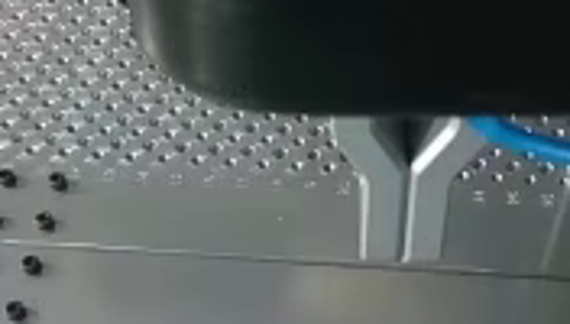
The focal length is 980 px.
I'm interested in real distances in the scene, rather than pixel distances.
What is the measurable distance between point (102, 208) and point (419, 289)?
0.614 feet

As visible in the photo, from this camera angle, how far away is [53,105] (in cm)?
62.7

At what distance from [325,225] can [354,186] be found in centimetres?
3.4

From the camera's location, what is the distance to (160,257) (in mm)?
545

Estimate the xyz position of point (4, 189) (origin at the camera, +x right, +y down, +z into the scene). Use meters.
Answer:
(-0.162, 0.016, 0.580)

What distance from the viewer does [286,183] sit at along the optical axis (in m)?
0.580

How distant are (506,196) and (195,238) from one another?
0.598ft

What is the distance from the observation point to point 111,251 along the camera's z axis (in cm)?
55.0

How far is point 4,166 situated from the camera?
1.942 ft

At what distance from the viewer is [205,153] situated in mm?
597

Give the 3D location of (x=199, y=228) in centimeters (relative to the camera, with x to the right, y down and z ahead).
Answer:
(-4.9, 3.8, 55.8)

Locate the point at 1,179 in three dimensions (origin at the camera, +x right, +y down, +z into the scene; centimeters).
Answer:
(-16.5, 1.1, 58.3)

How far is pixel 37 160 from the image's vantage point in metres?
0.595

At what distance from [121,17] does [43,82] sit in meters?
0.077

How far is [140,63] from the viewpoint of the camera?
654 mm

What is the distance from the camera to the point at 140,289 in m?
0.530
